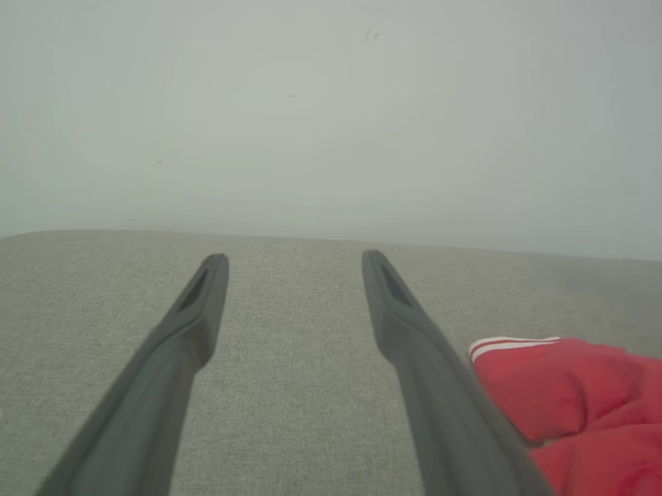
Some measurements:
- pixel (646,54) or pixel (264,439) farther away: pixel (646,54)
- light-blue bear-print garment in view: no
